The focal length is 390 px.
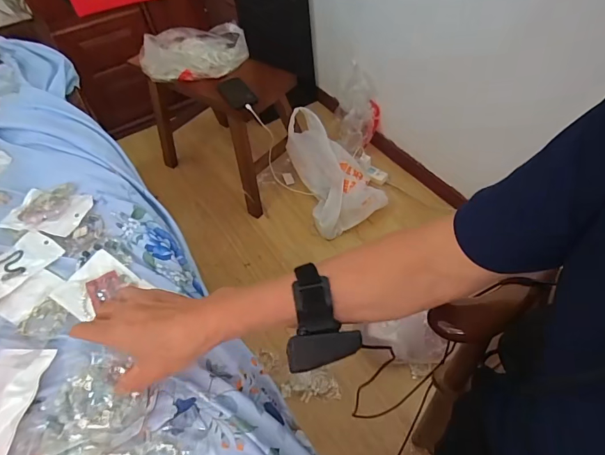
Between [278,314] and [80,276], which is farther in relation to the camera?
[80,276]

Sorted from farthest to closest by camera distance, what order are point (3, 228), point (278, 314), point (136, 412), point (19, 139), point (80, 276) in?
point (19, 139), point (3, 228), point (80, 276), point (136, 412), point (278, 314)

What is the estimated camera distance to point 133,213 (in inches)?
21.81

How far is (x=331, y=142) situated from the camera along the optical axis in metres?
1.415

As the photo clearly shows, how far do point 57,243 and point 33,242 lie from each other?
1.30 inches

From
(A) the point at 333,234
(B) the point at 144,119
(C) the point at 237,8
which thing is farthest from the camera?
(B) the point at 144,119

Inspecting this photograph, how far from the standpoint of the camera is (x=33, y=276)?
0.519m

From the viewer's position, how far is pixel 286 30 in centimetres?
171.8

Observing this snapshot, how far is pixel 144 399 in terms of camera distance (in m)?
0.407

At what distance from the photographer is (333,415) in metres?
1.020

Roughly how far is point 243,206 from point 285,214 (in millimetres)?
176

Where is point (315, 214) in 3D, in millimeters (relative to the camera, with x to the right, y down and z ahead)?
(50, -48, 1371)

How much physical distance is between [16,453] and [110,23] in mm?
1621

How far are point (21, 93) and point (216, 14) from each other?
1042 millimetres

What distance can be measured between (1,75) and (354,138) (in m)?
1.058

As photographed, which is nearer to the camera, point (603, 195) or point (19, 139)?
point (603, 195)

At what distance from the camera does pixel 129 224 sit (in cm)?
54.6

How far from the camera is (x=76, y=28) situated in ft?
4.966

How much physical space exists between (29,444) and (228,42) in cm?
128.2

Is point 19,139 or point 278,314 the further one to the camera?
point 19,139

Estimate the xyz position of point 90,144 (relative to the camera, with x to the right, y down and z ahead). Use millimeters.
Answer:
(-353, -140, 675)

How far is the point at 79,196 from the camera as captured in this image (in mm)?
594

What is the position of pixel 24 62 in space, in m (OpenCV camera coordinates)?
(-0.602, -0.361, 0.882)
